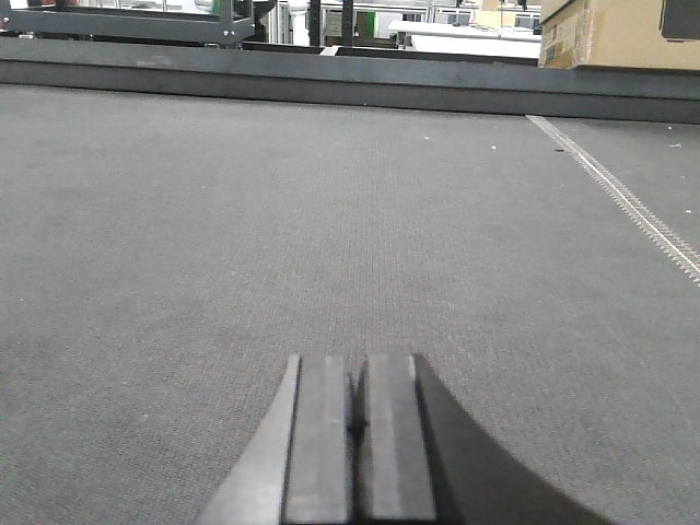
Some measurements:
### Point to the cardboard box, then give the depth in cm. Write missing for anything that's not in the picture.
618,33, 85 centimeters

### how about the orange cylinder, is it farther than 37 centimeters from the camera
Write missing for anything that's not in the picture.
missing

